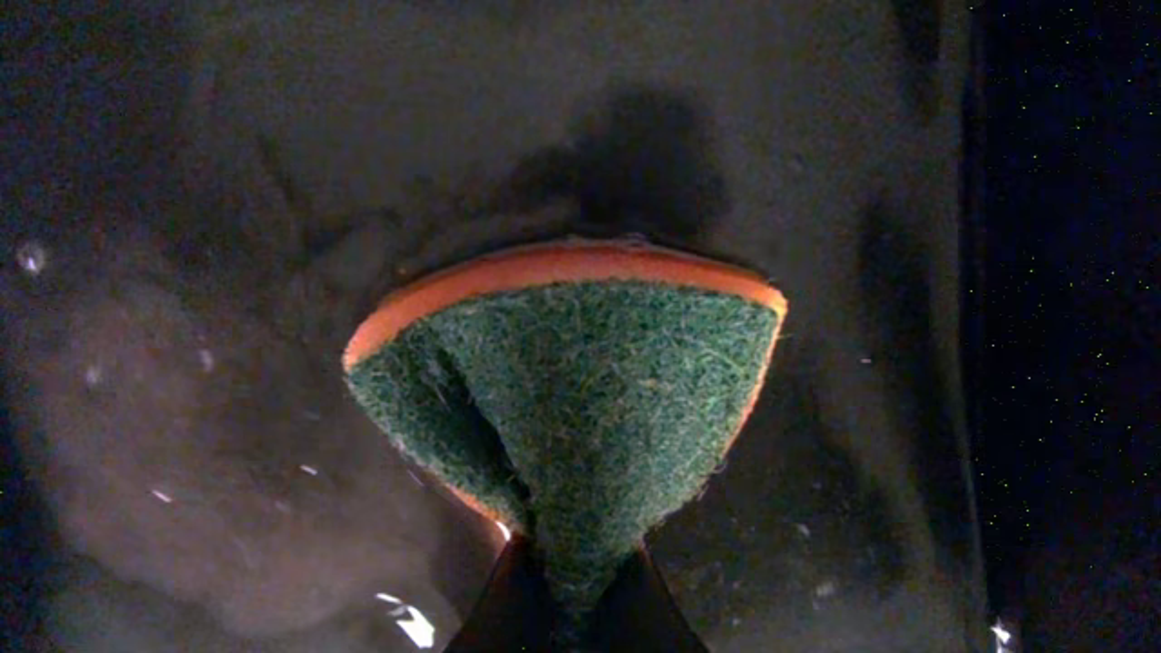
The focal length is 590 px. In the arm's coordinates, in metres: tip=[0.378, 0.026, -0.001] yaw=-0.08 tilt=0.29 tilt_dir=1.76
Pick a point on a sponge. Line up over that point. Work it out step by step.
Sponge: pixel (581, 389)
Going straight down, the gripper lands at: (576, 527)
Offset right in the image ≈ 0.002 m
Offset up in the image ≈ 0.027 m
Image right, in the arm's axes = (cos(yaw), sin(yaw)) = (cos(-0.08), sin(-0.08)) = (0.997, -0.080)
Image up, in the arm's axes = (-sin(yaw), cos(yaw)) = (0.080, 0.997)
Move = offset right · image right + offset up · image up = 0.002 · (0.997, -0.080) + 0.027 · (0.080, 0.997) = (0.004, 0.027) m
Target = tip + move = (0.378, 0.026) + (0.004, 0.027) = (0.382, 0.053) m
Distance to move = √(0.004² + 0.027²) = 0.027 m
Already lined up (within 0.02 m)? 0.027 ≥ 0.02, so no
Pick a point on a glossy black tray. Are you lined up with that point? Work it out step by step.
Glossy black tray: pixel (220, 218)
Going straight down, the gripper lands at: (576, 527)
Offset right in the image ≈ -0.054 m
Offset up in the image ≈ 0.050 m
Image right, in the arm's axes = (cos(yaw), sin(yaw)) = (cos(-0.08), sin(-0.08)) = (0.997, -0.080)
Image up, in the arm's axes = (-sin(yaw), cos(yaw)) = (0.080, 0.997)
Move = offset right · image right + offset up · image up = -0.054 · (0.997, -0.080) + 0.050 · (0.080, 0.997) = (-0.050, 0.054) m
Target = tip + move = (0.378, 0.026) + (-0.050, 0.054) = (0.328, 0.080) m
Distance to move = √((-0.050)² + 0.054²) = 0.074 m
Lined up (within 0.02 m)? 0.074 ≥ 0.02, so no
